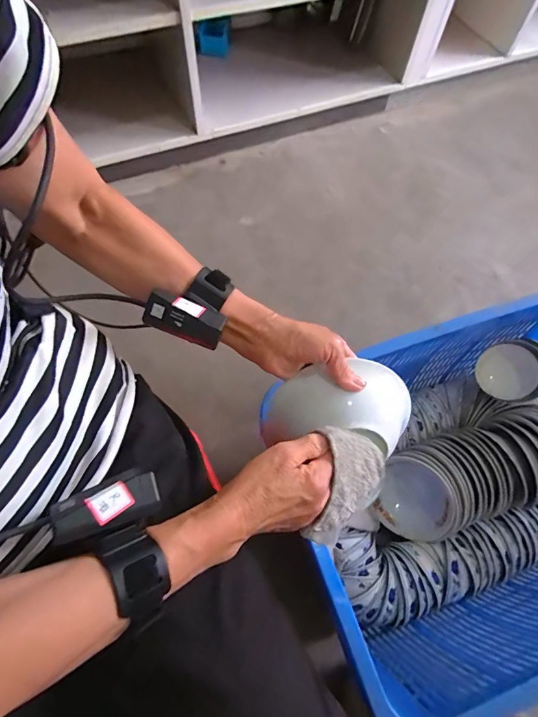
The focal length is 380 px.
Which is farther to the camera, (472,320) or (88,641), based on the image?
(472,320)

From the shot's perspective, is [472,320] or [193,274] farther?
[472,320]

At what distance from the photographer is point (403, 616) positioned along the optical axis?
704 mm

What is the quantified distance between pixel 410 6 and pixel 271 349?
1.516m

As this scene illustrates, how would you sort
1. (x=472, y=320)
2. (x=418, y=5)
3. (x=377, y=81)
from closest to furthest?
(x=472, y=320) → (x=418, y=5) → (x=377, y=81)

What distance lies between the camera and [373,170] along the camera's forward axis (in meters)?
1.488

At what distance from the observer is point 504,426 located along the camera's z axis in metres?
0.783

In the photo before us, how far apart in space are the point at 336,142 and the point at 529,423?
1.265 m

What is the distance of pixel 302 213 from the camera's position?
1.353 meters

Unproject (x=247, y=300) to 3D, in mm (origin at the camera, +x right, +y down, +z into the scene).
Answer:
(-21, -58, 384)

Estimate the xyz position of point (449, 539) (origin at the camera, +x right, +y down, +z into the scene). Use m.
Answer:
(0.357, 0.358, 0.761)

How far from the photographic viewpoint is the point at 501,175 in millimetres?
1470

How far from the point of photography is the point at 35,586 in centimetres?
23.4

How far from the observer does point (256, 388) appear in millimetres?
1045

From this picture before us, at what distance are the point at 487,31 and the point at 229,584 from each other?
218.2cm

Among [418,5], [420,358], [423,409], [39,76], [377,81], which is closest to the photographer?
[39,76]

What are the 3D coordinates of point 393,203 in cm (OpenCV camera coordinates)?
(45.4, -56.5, 140.2)

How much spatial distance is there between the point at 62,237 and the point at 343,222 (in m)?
1.116

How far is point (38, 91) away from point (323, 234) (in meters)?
1.161

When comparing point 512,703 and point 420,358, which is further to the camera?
point 420,358

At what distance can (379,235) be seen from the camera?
135.0 centimetres

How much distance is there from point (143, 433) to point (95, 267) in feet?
0.523

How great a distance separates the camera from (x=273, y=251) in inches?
53.83
